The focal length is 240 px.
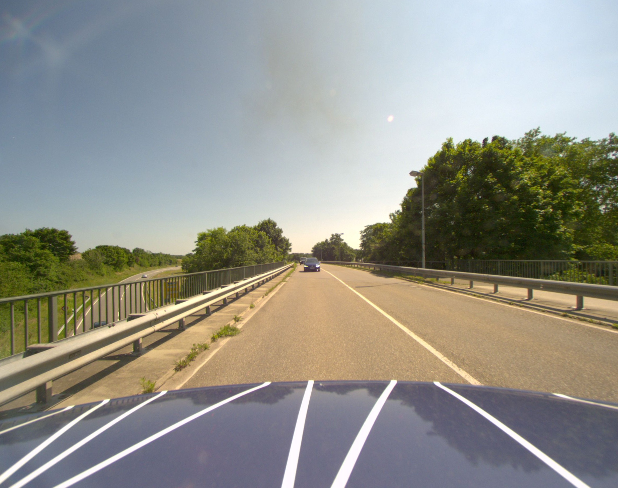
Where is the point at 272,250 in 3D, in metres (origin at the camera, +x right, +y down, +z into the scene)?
(-5.26, 0.94, 35.34)

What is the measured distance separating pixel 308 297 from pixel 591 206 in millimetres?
32820

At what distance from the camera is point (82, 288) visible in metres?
58.6

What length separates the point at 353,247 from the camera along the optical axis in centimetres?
7278

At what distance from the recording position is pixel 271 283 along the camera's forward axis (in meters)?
15.5

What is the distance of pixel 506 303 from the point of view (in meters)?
7.27

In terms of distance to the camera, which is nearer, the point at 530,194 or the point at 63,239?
the point at 530,194

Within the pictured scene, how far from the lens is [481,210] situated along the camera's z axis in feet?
54.3

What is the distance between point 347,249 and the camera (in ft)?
239

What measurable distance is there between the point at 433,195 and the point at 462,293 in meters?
14.0

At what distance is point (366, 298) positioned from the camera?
927 centimetres

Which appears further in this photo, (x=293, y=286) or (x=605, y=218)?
(x=605, y=218)

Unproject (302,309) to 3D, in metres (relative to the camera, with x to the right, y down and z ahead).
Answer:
(-0.22, 2.11, 7.78)

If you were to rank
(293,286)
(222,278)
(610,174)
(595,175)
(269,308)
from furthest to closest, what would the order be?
(595,175) > (610,174) > (293,286) > (222,278) > (269,308)

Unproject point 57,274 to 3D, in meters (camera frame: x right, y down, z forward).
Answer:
(-43.26, 5.27, 42.21)

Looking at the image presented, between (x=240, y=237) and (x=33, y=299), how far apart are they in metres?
30.9

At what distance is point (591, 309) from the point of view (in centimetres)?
625

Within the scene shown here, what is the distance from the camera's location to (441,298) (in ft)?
28.8

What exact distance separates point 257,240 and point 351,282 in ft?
67.4

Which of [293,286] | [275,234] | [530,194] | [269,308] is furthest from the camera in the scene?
[275,234]

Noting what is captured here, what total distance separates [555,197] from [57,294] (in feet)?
220

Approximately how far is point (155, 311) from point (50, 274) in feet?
174

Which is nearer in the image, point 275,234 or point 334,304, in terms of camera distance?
point 334,304
